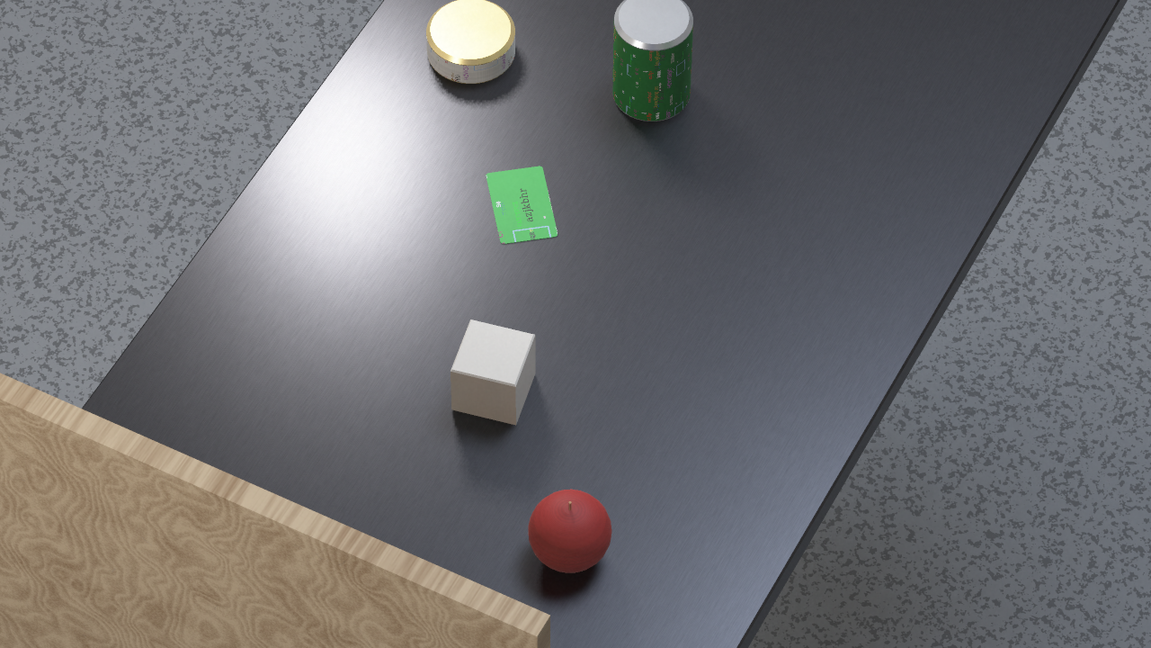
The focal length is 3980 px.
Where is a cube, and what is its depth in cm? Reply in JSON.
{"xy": [493, 372], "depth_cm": 352.0}
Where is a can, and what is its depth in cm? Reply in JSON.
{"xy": [652, 58], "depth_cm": 369.8}
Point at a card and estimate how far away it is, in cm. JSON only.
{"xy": [521, 205], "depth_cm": 371.2}
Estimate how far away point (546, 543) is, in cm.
342.1
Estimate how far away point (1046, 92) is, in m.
3.801
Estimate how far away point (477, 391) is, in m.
3.533
